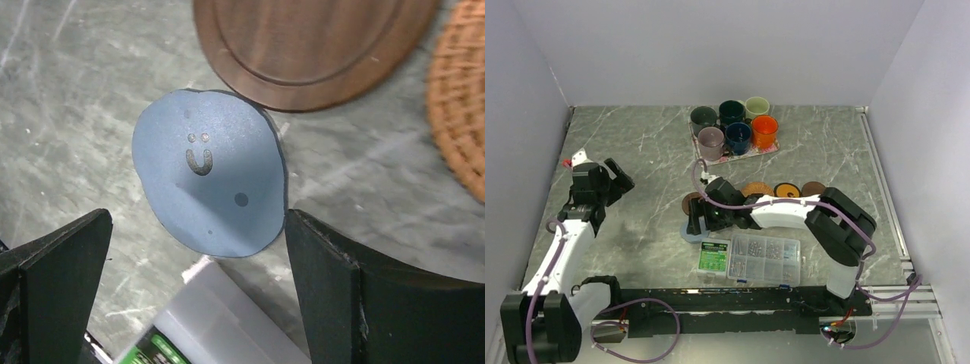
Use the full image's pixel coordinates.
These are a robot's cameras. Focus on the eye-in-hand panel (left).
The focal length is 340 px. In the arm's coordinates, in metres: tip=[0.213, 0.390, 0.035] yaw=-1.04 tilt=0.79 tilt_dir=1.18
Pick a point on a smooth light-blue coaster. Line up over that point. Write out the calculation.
Smooth light-blue coaster: pixel (210, 175)
Going straight down, the gripper lands at: (220, 202)
Error right in the picture ≈ -0.005 m
Error up in the picture ≈ 0.012 m
Picture right, in the arm's axes = (cos(yaw), sin(yaw)) = (cos(-1.04), sin(-1.04)) = (0.506, -0.862)
Picture up, in the arm's axes = (-sin(yaw), cos(yaw)) = (0.862, 0.506)
Move = error right × picture right + error up × picture up = -0.005 × (0.506, -0.862) + 0.012 × (0.862, 0.506) = (0.008, 0.010) m
New position = tip + move = (0.213, 0.390) + (0.008, 0.010) = (0.221, 0.400) m
Length of the move = √(0.008² + 0.010²) = 0.013 m
Lined up before moving (within 0.02 m)? 0.013 < 0.02, so yes
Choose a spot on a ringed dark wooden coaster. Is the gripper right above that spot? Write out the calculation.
Ringed dark wooden coaster: pixel (311, 33)
Going straight down, the gripper lands at: (220, 202)
Error right in the picture ≈ 0.040 m
Error up in the picture ≈ 0.074 m
Picture right, in the arm's axes = (cos(yaw), sin(yaw)) = (cos(-1.04), sin(-1.04)) = (0.506, -0.862)
Picture up, in the arm's axes = (-sin(yaw), cos(yaw)) = (0.862, 0.506)
Move = error right × picture right + error up × picture up = 0.040 × (0.506, -0.862) + 0.074 × (0.862, 0.506) = (0.084, 0.003) m
New position = tip + move = (0.213, 0.390) + (0.084, 0.003) = (0.297, 0.393) m
Length of the move = √(0.084² + 0.003²) = 0.084 m
Lined up (within 0.02 m)? 0.084 ≥ 0.02, so no
